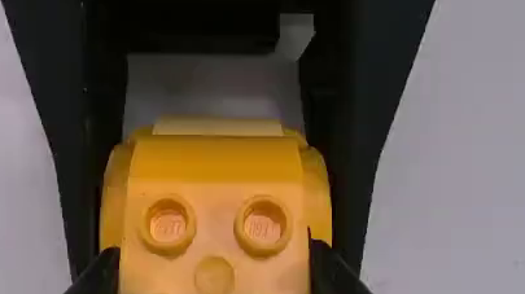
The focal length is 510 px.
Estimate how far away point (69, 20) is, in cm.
11.2
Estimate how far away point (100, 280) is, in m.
0.08
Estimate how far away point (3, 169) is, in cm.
16.0
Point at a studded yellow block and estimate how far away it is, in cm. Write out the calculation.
Location: (211, 205)
Opposite edges: (122, 257), (307, 257)
Size in the image = 307 - 122 = 185 px
Real size ≈ 3.1 cm
Distance from the camera = focal length · real size / size in the image = 510 · 3.1 / 185 = 8.5 cm
